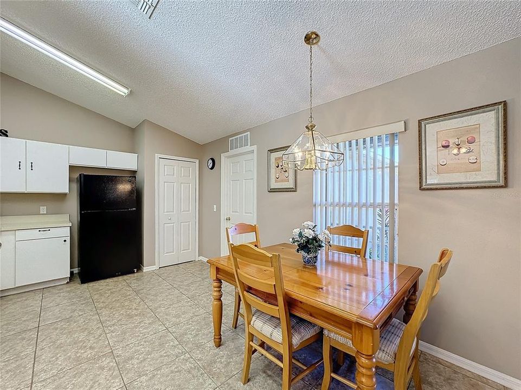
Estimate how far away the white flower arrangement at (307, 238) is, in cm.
171.2
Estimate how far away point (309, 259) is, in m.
1.739
